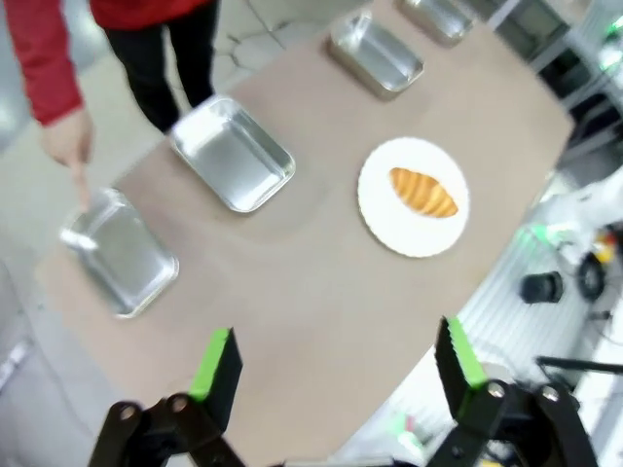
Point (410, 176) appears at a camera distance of 24 inches.
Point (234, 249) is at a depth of 22 inches.
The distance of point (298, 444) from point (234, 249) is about 14 inches.
